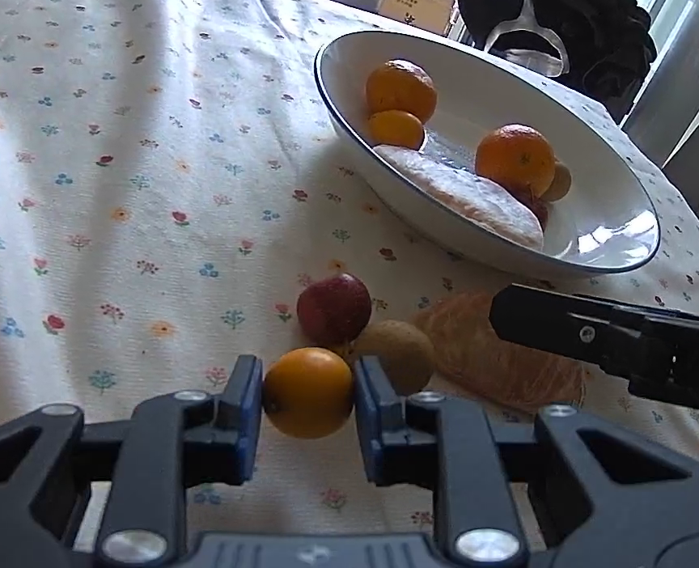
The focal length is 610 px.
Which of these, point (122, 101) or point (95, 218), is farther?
point (122, 101)

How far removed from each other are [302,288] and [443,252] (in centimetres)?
7.9

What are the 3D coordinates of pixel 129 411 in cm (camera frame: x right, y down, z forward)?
(-6.3, 3.8, 16.5)

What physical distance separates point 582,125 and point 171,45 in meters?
0.265

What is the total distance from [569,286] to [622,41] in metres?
1.042

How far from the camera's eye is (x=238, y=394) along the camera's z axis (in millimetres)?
116

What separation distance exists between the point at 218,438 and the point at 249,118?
22.9 cm

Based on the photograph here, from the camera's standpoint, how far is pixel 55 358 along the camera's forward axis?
0.165 metres

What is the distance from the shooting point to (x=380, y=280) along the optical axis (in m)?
0.246

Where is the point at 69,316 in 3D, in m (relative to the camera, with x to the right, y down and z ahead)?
(-0.089, 0.012, 0.178)

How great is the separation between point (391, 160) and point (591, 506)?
223 millimetres

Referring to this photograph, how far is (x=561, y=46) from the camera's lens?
1120 millimetres

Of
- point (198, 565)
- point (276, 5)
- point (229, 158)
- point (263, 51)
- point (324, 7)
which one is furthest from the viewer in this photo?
point (324, 7)

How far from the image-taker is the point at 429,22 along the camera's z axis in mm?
2315

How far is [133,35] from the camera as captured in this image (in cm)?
31.0

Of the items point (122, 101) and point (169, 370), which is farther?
point (122, 101)

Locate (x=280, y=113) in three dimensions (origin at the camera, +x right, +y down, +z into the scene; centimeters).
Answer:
(-3.6, -9.0, 31.0)

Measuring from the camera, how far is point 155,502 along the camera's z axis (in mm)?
69

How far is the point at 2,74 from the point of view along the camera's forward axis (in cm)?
24.7

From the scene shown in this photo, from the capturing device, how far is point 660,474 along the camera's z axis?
7.7cm

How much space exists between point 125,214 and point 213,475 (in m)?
0.144

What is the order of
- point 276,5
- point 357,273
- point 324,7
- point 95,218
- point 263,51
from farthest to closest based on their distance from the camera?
point 324,7 > point 276,5 > point 263,51 > point 357,273 > point 95,218

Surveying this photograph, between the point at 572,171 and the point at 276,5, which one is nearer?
the point at 572,171
